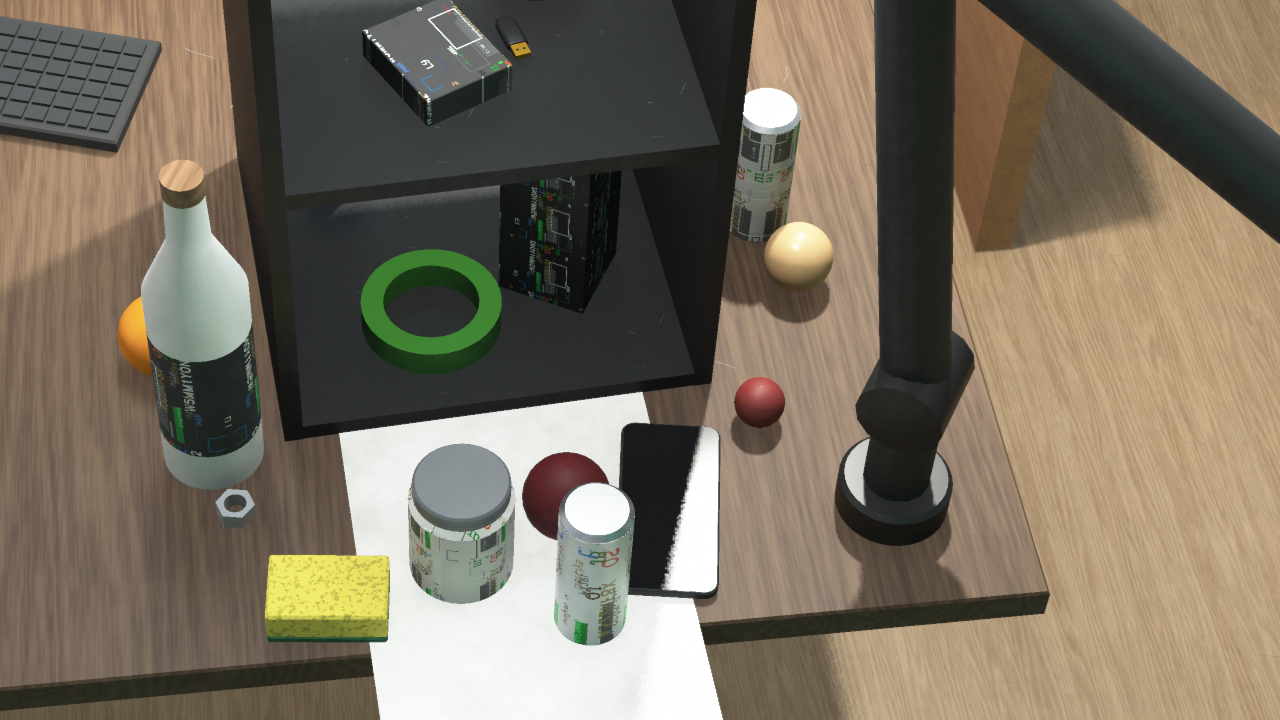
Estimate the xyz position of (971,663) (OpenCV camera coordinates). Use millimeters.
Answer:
(354, 324, 2700)

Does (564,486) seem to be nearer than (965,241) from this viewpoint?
Yes

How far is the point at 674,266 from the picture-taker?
6.637ft

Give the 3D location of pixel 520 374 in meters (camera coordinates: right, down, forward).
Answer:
(-0.094, 0.011, 1.990)

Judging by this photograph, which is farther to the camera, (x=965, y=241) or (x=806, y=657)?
(x=965, y=241)

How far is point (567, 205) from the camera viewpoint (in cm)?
194.6

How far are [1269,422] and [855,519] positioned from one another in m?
1.18

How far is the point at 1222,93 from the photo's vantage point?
1.54 m

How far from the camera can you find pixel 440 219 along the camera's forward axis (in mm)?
2093

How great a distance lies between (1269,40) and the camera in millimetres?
3370

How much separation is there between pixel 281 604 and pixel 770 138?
54.3 centimetres

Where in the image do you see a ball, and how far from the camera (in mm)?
[759,402], 1958 mm

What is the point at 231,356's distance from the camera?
1816 millimetres

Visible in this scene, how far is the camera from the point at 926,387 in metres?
1.80

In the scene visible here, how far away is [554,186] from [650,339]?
0.16m

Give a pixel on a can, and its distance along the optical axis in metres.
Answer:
[593,563], 1.763 metres

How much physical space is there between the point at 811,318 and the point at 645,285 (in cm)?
13.8

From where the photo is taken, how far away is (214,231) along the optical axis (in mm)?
2091

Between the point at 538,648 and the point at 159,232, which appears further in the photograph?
the point at 159,232
